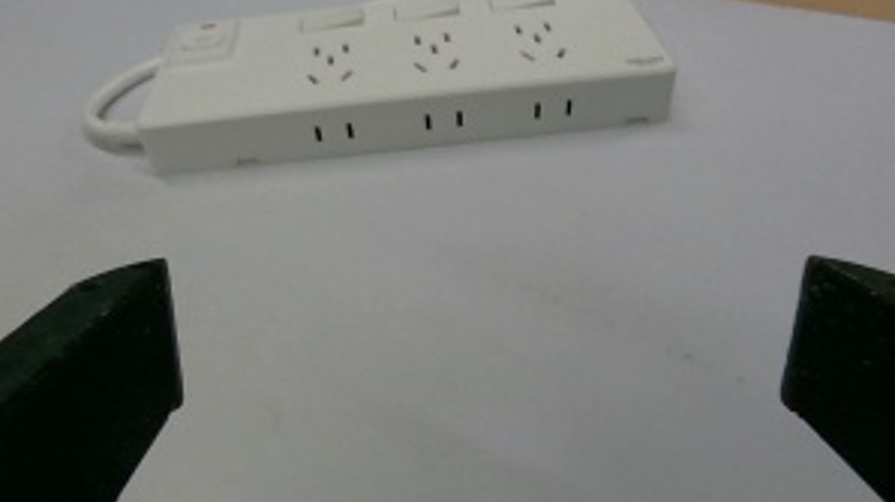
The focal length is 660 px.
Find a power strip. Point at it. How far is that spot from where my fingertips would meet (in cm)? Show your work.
Where the fingertips would meet: at (474, 275), depth ≈ 11.2 cm
Power strip: at (536, 61), depth ≈ 26.3 cm
Ahead = object depth - fingertip depth = 26.3 - 11.2 = 15.1 cm
Right of the fingertips ≈ 3.7 cm
Down from the fingertips ≈ -7.7 cm
Total distance = sqrt(ahead^2 + right^2 + down^2) = sqrt(15.1^2 + 3.7^2 + (-7.7)^2) = 17.3 cm
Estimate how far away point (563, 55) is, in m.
0.27
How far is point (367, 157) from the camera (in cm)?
26.6
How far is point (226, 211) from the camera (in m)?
0.25
